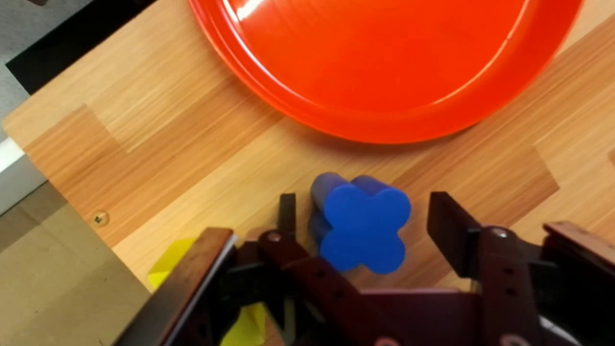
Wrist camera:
> which one closer to camera, the blue block @ 365,225 or the orange plate @ 385,58?
blue block
> Which object has the greater depth, the surface at 550,220 or the surface at 317,29?
surface at 550,220
> Which has the larger depth value, the surface at 171,108 or the surface at 187,255?
surface at 171,108
> Distance of the surface at 597,136 from the lens? Measure in cm. Just the number.
19
